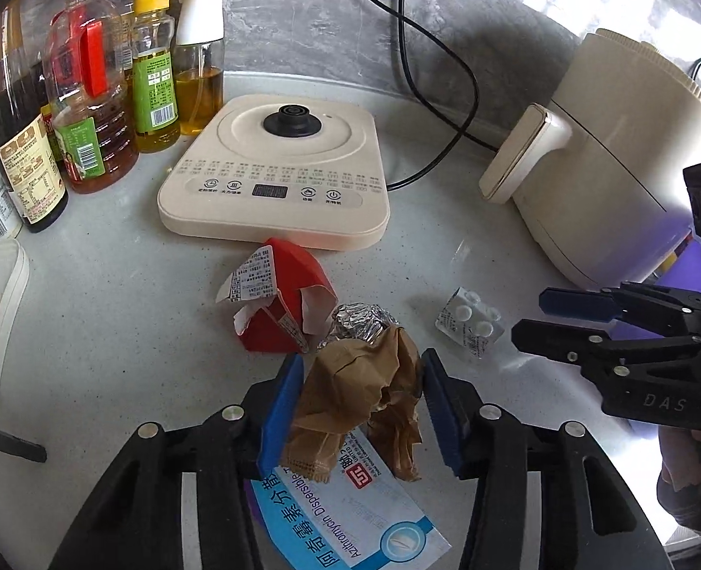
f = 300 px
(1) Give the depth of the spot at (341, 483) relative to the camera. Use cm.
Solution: 11 cm
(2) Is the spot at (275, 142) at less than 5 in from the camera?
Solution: No
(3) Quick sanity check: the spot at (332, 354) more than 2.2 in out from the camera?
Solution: Yes
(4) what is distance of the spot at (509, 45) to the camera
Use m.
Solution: 0.24 m
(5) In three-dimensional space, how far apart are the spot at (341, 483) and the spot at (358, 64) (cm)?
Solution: 39 cm
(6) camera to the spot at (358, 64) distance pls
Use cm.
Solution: 28 cm
